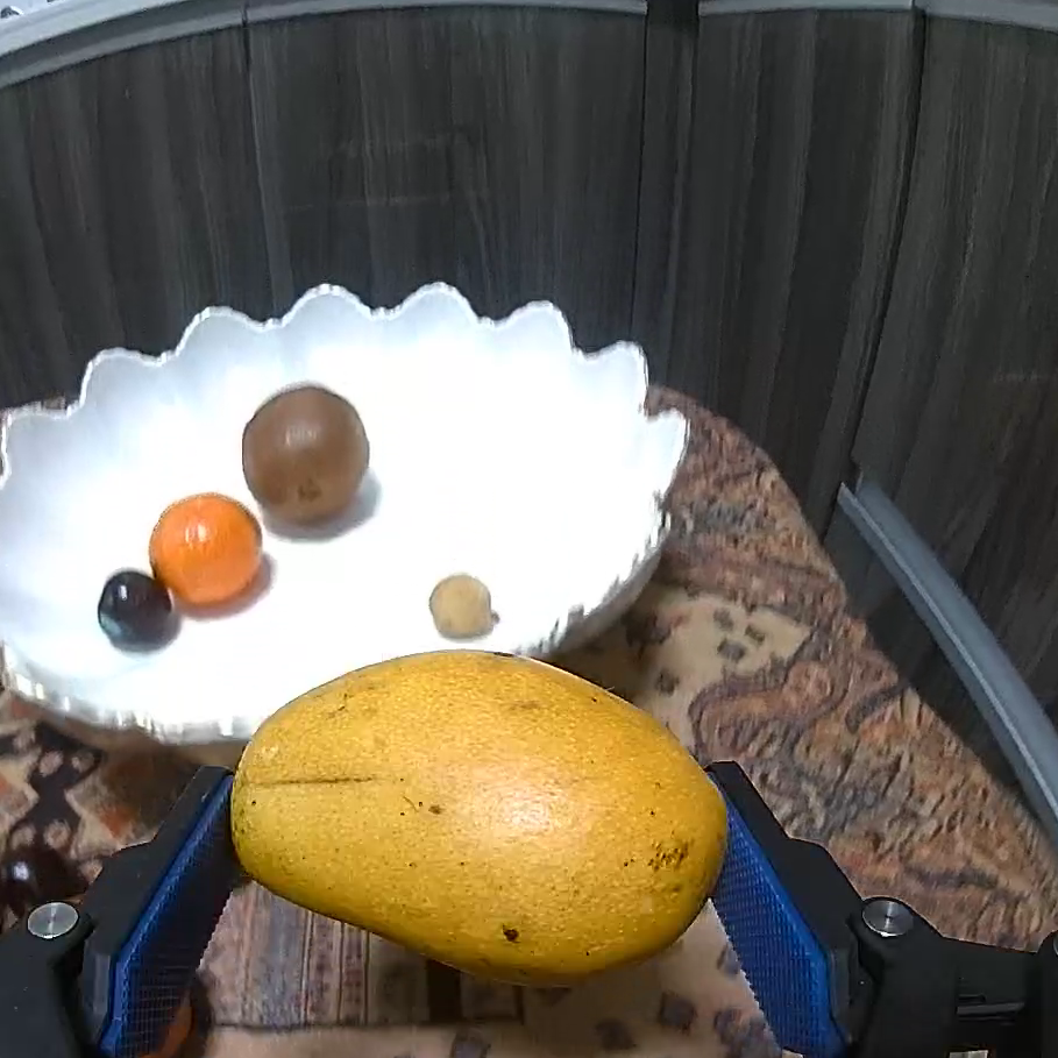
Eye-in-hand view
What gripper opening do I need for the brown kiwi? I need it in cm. 5.3 cm
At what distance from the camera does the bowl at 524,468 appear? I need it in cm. 31.1 cm
